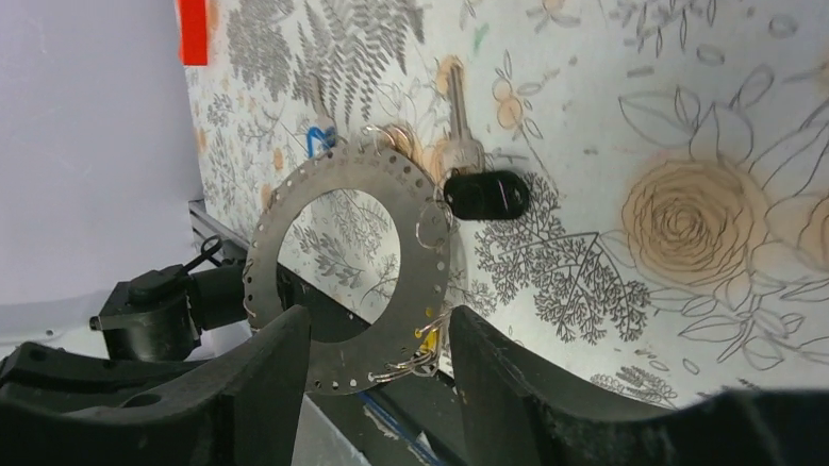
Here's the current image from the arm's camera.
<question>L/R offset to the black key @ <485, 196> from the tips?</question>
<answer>Probably 4.5 cm to the right.</answer>
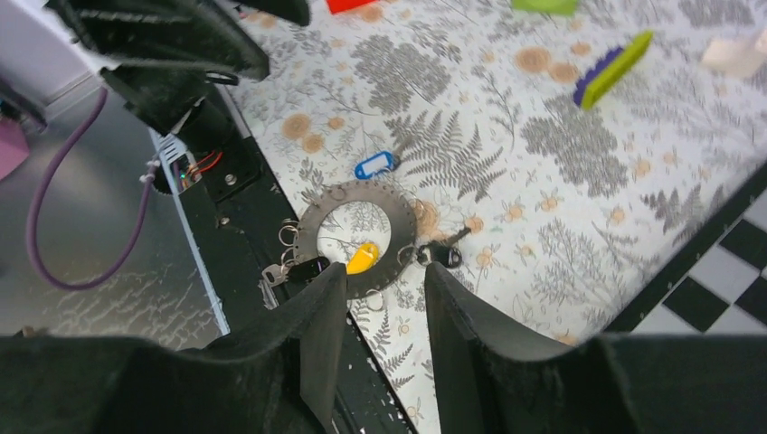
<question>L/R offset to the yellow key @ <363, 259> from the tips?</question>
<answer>Probably 2.5 cm to the left.</answer>
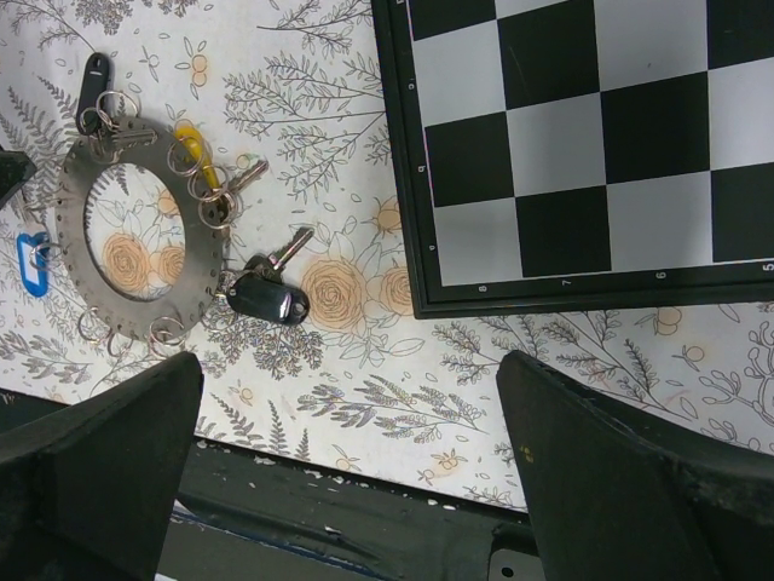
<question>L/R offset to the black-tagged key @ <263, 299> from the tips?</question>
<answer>Probably 4.9 cm to the left.</answer>
